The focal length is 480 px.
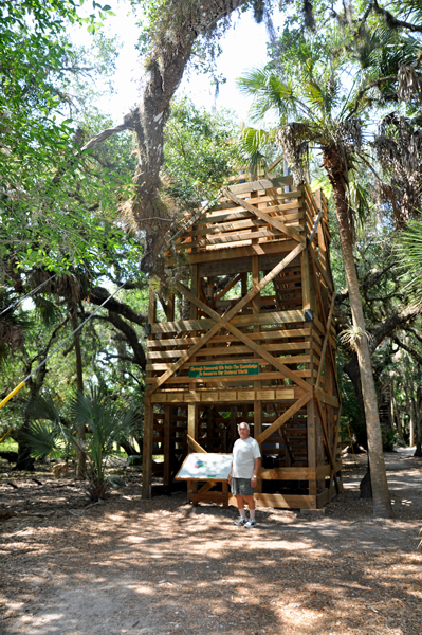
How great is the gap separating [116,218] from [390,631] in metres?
8.30

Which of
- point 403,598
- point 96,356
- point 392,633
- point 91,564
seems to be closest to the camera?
point 392,633

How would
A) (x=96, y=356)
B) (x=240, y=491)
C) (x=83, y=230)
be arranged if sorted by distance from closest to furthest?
(x=240, y=491) → (x=83, y=230) → (x=96, y=356)

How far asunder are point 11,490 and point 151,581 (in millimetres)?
8259

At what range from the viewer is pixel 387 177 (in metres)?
8.93

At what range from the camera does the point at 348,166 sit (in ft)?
29.8

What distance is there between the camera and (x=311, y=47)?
10.6m

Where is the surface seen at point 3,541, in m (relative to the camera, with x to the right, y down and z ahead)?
(-2.87, 3.10, 6.60)

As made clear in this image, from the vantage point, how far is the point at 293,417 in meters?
11.8

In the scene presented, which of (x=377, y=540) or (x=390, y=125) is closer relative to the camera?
(x=377, y=540)

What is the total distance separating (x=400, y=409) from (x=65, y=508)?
39.7m

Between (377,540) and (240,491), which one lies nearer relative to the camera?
(377,540)

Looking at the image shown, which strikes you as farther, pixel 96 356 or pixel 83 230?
pixel 96 356

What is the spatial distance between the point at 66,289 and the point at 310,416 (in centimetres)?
691

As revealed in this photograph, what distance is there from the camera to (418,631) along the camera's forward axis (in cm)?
356

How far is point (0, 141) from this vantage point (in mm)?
7363

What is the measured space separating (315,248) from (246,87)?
3878mm

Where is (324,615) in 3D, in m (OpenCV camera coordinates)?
(0.93, 2.44, 3.90)

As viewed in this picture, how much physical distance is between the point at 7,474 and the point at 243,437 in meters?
11.1

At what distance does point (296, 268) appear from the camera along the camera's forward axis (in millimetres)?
11492

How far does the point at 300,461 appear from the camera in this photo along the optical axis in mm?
12406

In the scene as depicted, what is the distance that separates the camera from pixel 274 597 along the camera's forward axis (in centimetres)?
434

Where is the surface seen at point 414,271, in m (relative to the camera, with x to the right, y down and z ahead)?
(2.23, -0.50, 5.22)
